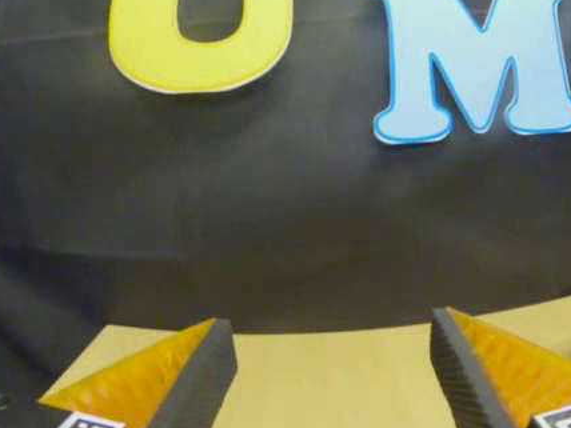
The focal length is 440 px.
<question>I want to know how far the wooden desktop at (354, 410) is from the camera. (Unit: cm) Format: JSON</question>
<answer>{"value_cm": 50.0}</answer>
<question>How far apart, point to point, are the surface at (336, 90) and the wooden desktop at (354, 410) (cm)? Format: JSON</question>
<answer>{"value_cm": 51.9}</answer>
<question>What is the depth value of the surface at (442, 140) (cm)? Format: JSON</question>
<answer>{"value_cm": 63.3}</answer>
